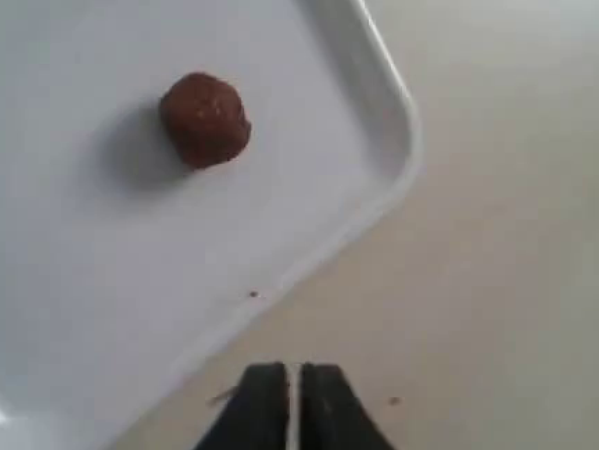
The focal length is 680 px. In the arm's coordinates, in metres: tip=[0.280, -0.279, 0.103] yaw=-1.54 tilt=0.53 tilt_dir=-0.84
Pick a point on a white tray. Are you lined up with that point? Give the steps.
White tray: at (49, 274)
Where the gripper would land: (152, 320)
Gap right in the image ≈ -0.033 m
Gap up in the image ≈ 0.016 m
Image right, in the arm's axes = (cos(yaw), sin(yaw)) = (cos(-1.54), sin(-1.54)) = (0.031, -1.000)
Image up, in the arm's axes = (-sin(yaw), cos(yaw)) = (1.000, 0.031)
Move = gap right × image right + gap up × image up = -0.033 × (0.031, -1.000) + 0.016 × (1.000, 0.031) = (0.015, 0.033) m
New position = tip + move = (0.280, -0.279) + (0.015, 0.033) = (0.295, -0.246) m
Distance to move = √(0.015² + 0.033²) = 0.036 m
Lined up (within 0.02 m)? 0.036 ≥ 0.02, so no
